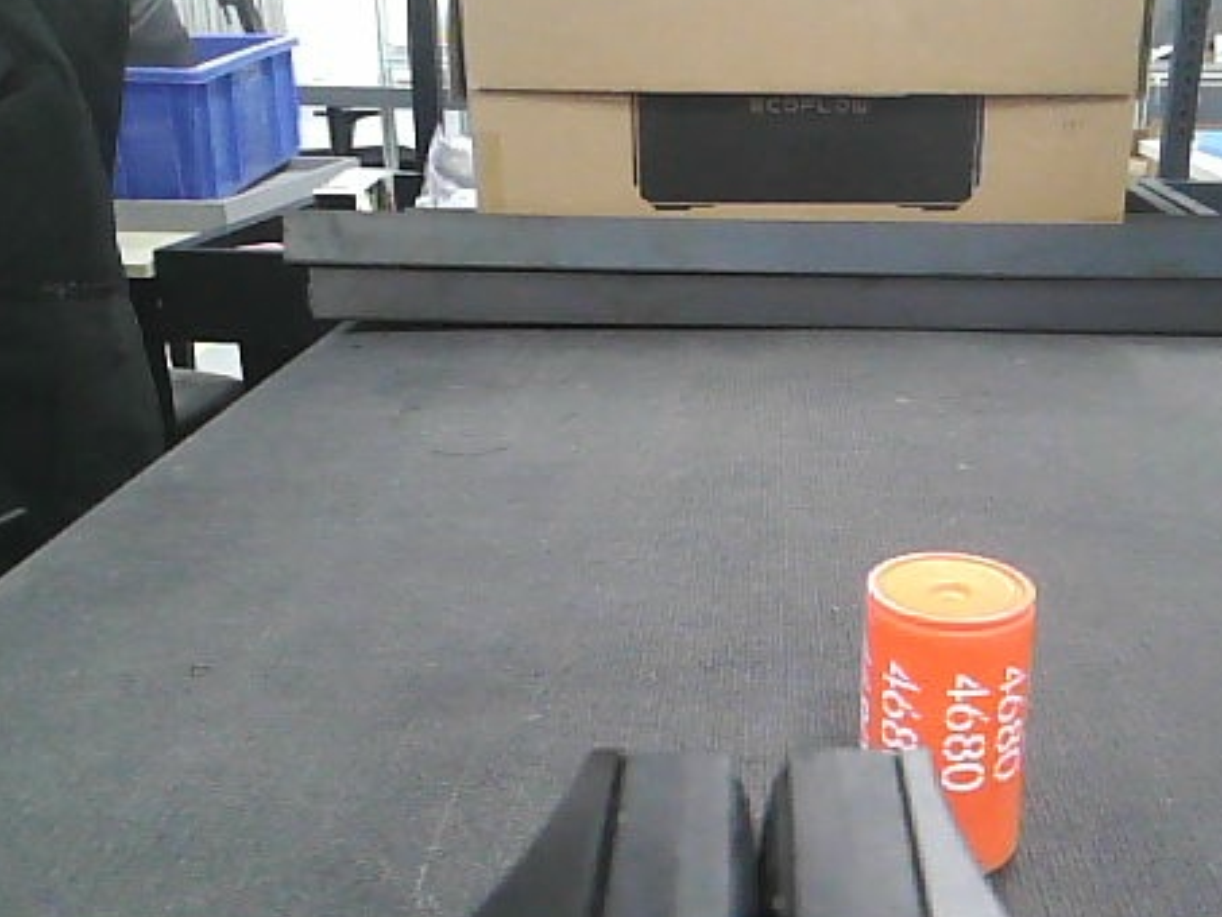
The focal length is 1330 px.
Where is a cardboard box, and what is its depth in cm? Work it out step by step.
Pixel: (799, 55)
Edges: (455, 51), (1143, 57)
Size in the image = √((1143 − 455)² + (57 − 51)²) = 688 px
Actual size ≈ 46.7 cm
Distance from the camera = focal length × actual size / size in the image = 1330 × 46.7 / 688 = 90.3 cm
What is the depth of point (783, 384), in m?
0.80
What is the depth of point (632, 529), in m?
0.59
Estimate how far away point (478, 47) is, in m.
0.87
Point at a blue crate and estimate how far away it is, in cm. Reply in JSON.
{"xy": [203, 111], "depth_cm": 141.5}
